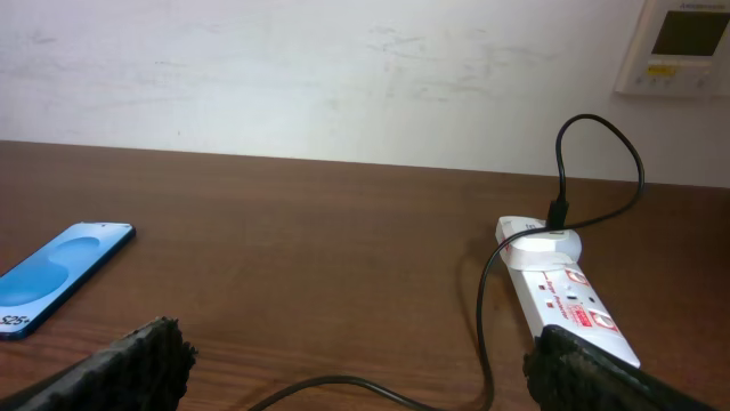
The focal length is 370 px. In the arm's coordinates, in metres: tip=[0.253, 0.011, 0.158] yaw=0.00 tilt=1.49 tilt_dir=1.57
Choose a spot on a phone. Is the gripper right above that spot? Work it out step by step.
Phone: at (41, 281)
Spot straight below the gripper: below the picture
Gap right in the picture ≈ -0.295 m
Gap up in the picture ≈ 0.192 m
Picture right, in the arm's axes = (cos(yaw), sin(yaw)) = (cos(0.00), sin(0.00)) = (1.000, 0.000)
Picture up, in the arm's axes = (-sin(yaw), cos(yaw)) = (0.000, 1.000)
Move = gap right × picture right + gap up × picture up = -0.295 × (1.000, 0.000) + 0.192 × (0.000, 1.000) = (-0.295, 0.192) m
New position = tip + move = (0.253, 0.011) + (-0.295, 0.192) = (-0.042, 0.203) m
Length of the move = √((-0.295)² + 0.192²) = 0.352 m
Lined up (within 0.02 m)? 0.352 ≥ 0.02, so no
